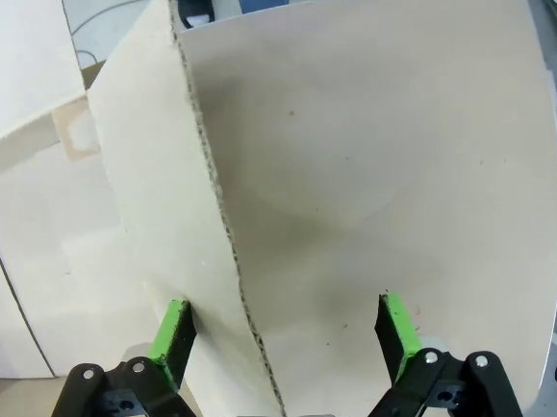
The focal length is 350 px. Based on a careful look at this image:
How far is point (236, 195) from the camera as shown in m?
0.30

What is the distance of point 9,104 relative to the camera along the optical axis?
173 mm

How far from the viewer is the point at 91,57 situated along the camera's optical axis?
101.7 centimetres

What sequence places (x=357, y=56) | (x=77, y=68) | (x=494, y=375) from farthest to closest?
1. (x=357, y=56)
2. (x=77, y=68)
3. (x=494, y=375)

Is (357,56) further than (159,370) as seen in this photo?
Yes

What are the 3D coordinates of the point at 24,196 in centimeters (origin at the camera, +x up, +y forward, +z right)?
(1.2, 28.3, -25.5)

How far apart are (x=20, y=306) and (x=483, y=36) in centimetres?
57.7

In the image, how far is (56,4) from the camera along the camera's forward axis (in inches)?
6.07

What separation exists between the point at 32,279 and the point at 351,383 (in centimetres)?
36.4

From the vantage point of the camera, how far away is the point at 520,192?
0.31 metres

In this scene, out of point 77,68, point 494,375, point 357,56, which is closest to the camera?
point 494,375

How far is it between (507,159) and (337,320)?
0.24 meters

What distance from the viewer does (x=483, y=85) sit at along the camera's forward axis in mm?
286

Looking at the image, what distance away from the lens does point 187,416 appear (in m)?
0.08

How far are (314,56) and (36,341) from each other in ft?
1.40

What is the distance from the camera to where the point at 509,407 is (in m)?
0.07

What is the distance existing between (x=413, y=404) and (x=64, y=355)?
0.39m

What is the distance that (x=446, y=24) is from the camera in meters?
0.27

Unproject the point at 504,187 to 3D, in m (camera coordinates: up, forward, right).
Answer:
(0.022, 0.307, 0.234)

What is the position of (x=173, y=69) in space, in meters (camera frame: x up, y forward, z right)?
(0.044, 0.100, -0.033)

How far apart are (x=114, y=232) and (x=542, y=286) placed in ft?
1.59

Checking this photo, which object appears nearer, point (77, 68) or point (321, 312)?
point (77, 68)

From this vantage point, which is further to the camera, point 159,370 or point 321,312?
point 321,312
